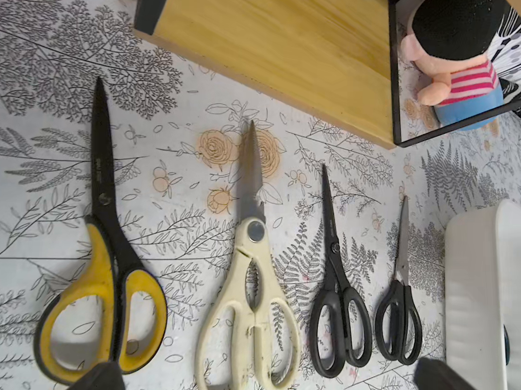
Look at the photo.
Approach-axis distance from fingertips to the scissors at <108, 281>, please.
7.7 cm

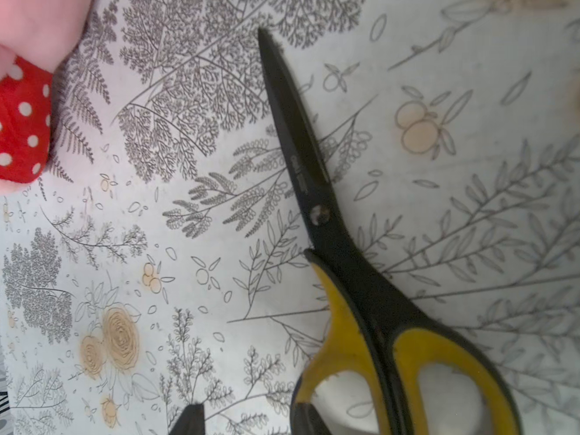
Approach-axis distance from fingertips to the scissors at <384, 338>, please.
1.4 cm

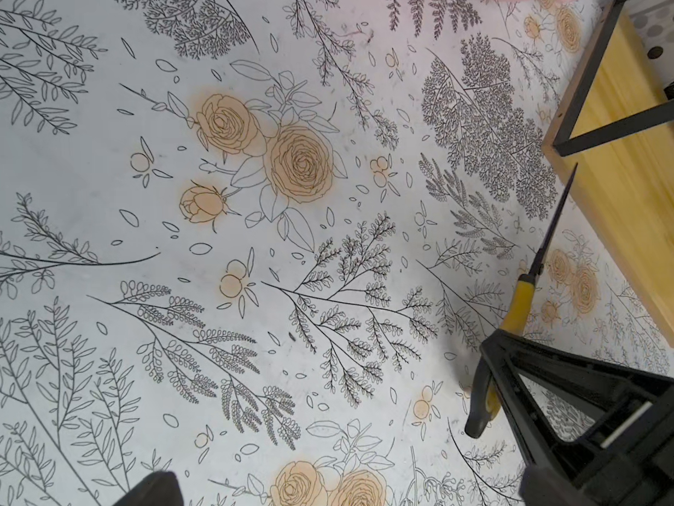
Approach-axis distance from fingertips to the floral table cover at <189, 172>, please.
10.8 cm

